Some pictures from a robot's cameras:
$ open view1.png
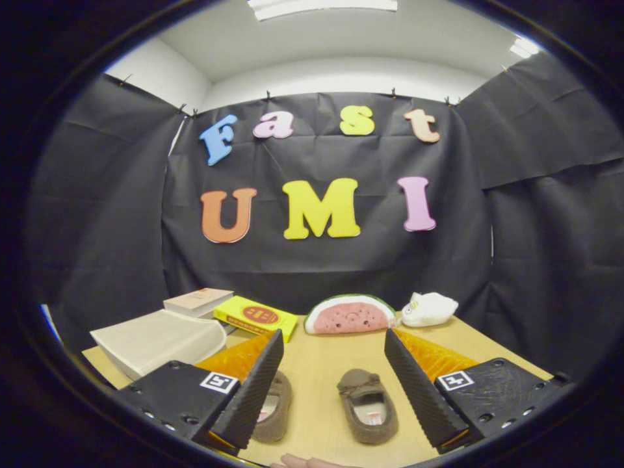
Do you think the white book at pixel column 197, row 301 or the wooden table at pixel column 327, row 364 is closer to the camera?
The wooden table
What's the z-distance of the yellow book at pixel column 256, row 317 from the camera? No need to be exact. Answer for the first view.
Approx. 24 inches
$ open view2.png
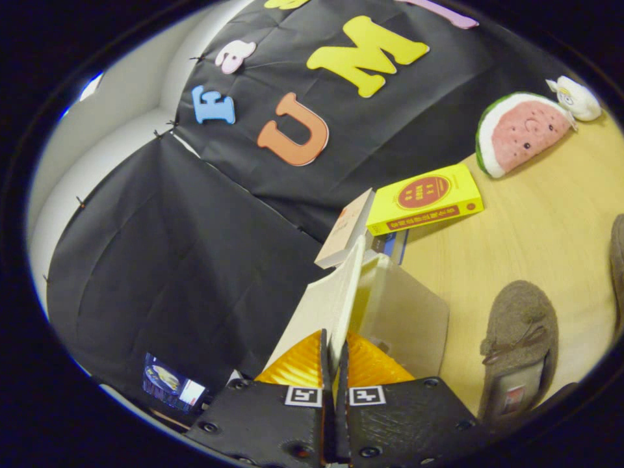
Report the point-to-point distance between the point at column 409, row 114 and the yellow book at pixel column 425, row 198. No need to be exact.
Approx. 15 inches
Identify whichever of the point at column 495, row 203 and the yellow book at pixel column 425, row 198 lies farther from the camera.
The yellow book at pixel column 425, row 198
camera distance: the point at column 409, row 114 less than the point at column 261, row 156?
Yes
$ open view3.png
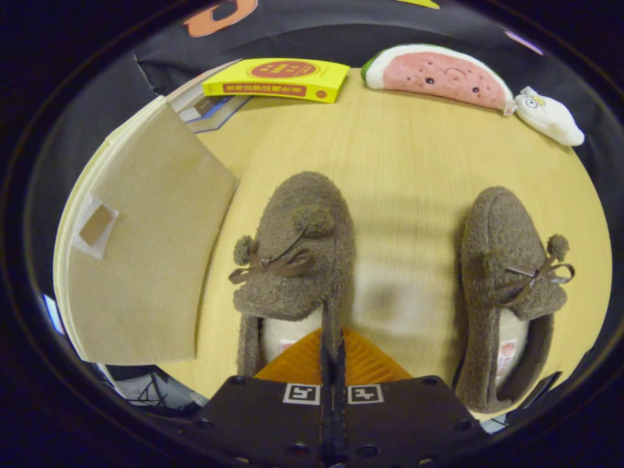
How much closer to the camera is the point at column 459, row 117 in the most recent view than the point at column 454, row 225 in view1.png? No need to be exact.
24 inches
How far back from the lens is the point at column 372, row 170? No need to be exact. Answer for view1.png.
Approx. 37 inches
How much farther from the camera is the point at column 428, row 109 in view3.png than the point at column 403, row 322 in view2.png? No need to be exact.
3 inches
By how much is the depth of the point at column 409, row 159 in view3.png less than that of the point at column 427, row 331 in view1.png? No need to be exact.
12 inches
